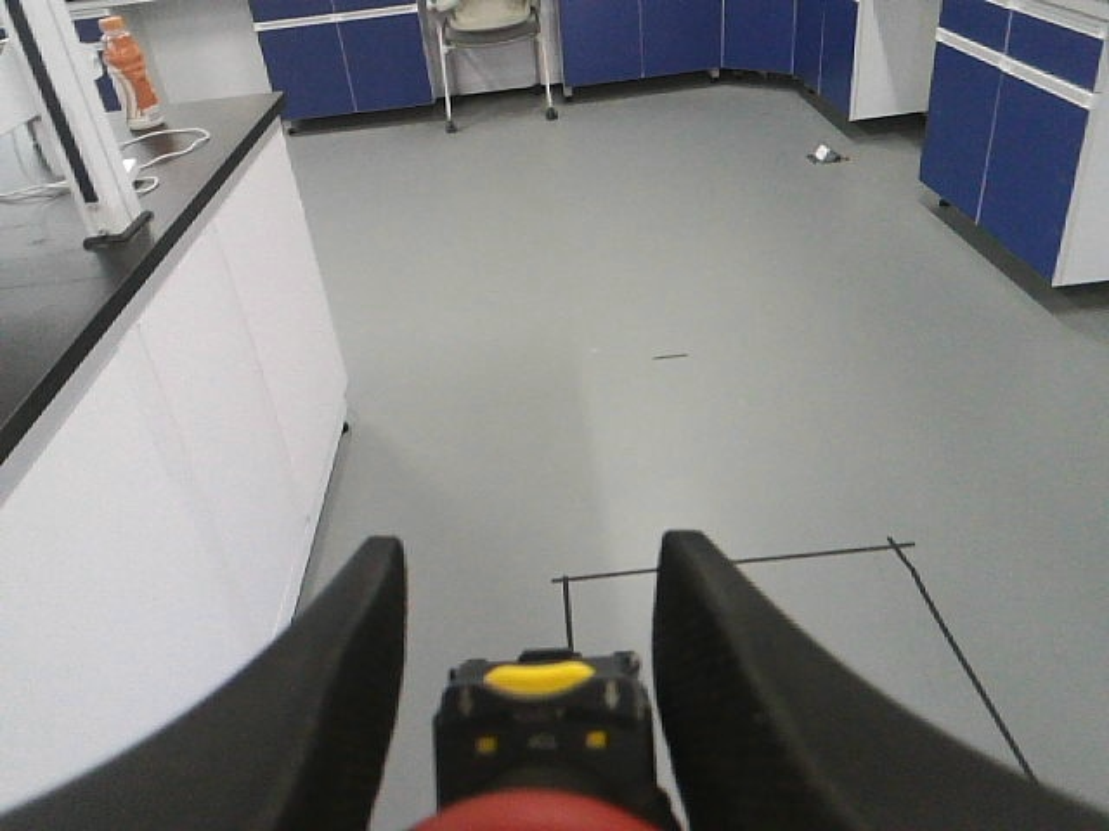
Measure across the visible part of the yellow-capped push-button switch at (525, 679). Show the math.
Physical size ≈ 1.3 cm
Edges: (486, 683), (591, 675)
Apparent size = √((591 − 486)² + (683 − 675)²) = 105 px
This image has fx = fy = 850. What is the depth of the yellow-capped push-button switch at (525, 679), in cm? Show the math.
Depth = focal length × physical size ÷ apparent size = 850 × 1.3 ÷ 105 = 10.5 cm
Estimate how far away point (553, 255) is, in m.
2.747
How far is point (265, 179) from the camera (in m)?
1.532
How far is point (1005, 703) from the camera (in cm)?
125.7
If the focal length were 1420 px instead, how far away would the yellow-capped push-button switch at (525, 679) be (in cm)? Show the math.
Depth = focal length × physical size ÷ apparent size = 1420 × 1.3 ÷ 105 = 17.6 cm
